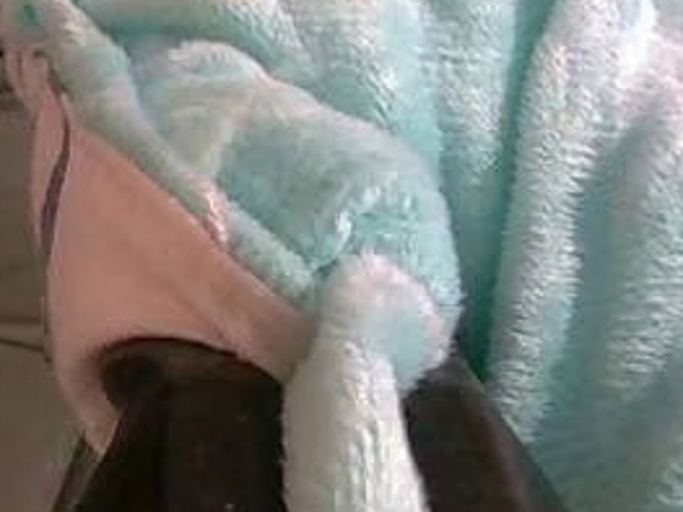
Prompt: So how far away from us is the spot at x=131, y=58 in this picture?
A: 2.1 in
B: 4.6 in
Response: B

Prompt: Need depth of the spot at x=211, y=45 from the camera.
A: 4.4 in
B: 9.2 in
Response: A

Prompt: Work out how far the spot at x=120, y=206 is from the camera's viewpoint.
A: 7.8 in
B: 3.7 in
Response: B

Prompt: Distance of the spot at x=627, y=398 from the lens?
A: 3.9 in
B: 1.8 in
Response: A

Prompt: camera to the spot at x=286, y=42 distance pls
A: 4.4 in
B: 6.8 in
Response: A

Prompt: What's the z-distance of the spot at x=611, y=323 from the camera?
A: 1.9 in
B: 4.1 in
C: 0.4 in
D: 0.9 in
Response: B

Prompt: The spot at x=538, y=258 — depth?
A: 2.4 in
B: 1.4 in
C: 4.2 in
Response: C

